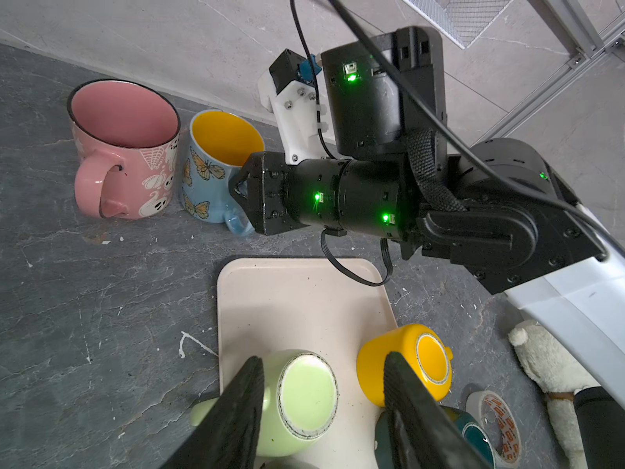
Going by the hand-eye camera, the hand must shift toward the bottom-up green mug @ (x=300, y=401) down.
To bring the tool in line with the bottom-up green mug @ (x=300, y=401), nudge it left.
